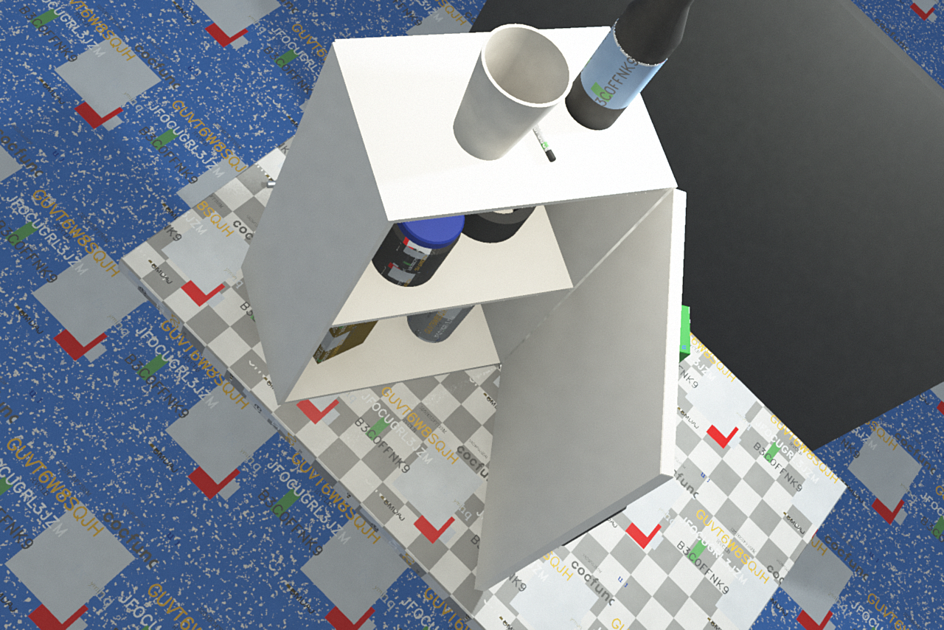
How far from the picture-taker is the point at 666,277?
1182mm

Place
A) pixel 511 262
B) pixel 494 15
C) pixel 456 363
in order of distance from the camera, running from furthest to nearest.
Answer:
pixel 494 15 → pixel 456 363 → pixel 511 262

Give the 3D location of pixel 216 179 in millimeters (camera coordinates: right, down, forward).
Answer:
(-556, -295, 2598)

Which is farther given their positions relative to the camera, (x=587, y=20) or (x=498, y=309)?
(x=587, y=20)

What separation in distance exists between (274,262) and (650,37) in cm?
55.1

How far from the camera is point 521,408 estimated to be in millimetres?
1500

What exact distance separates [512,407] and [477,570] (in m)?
0.210

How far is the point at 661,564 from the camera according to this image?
5.235 feet

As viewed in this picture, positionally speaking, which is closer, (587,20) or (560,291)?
(560,291)

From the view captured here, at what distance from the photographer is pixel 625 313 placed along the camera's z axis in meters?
1.257

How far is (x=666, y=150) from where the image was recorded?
1913 mm

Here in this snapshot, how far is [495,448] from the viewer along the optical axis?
61.41 inches

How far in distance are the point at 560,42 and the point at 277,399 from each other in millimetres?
571

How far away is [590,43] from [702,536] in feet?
2.373

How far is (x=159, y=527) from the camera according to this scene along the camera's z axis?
2250 mm

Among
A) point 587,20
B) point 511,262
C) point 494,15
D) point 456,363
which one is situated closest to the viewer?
point 511,262

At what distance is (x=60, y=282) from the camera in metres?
2.379

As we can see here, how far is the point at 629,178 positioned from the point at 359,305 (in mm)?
329

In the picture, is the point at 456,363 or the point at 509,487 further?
the point at 456,363

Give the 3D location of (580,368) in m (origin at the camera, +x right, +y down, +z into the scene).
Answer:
(0.122, 0.060, 1.340)

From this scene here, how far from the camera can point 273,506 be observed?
2343mm

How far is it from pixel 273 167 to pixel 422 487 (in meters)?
0.488

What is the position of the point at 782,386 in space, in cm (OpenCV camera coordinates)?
(54.0, 12.5, 207.2)
